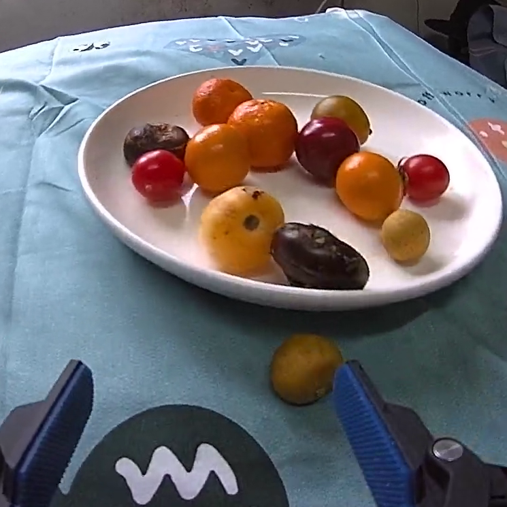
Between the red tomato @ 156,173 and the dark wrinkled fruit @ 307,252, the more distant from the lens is the red tomato.
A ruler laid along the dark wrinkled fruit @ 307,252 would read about 38 millimeters.
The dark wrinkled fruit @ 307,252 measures 23 millimeters across.
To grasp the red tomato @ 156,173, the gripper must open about 28 millimeters.
